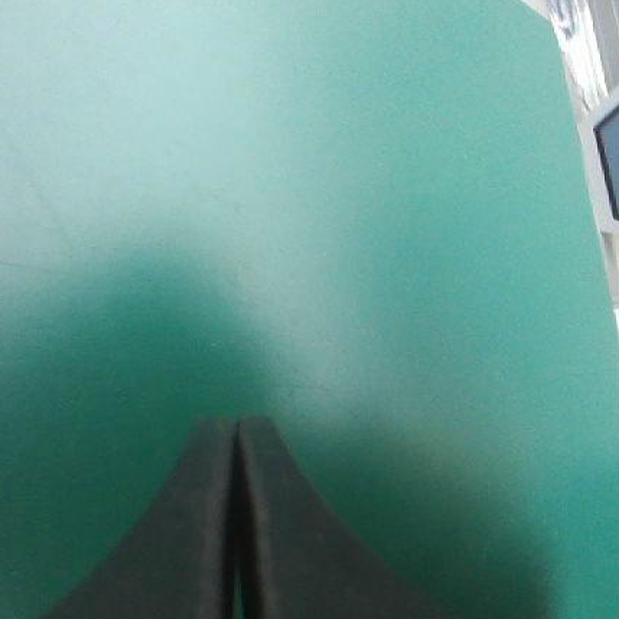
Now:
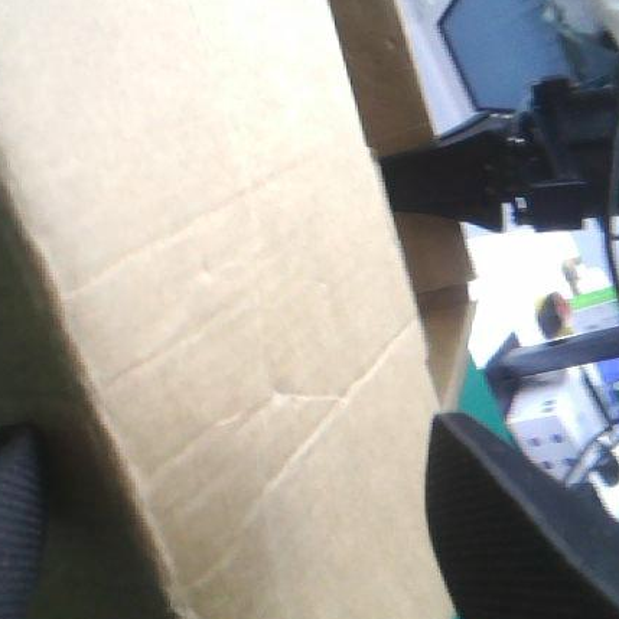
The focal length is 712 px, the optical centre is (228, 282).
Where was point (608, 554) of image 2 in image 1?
on the gripper
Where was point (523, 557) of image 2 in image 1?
on the gripper
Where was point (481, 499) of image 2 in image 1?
on the gripper
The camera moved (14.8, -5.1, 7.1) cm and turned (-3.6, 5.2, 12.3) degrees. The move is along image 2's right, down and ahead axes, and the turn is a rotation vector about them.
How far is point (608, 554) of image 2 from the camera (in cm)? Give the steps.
Match in image 1: it moves with the camera, so can't triangulate
Depth by eye ≈ 7.5 cm
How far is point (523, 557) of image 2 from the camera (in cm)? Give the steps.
Match in image 1: it moves with the camera, so can't triangulate
Depth by eye ≈ 8.6 cm
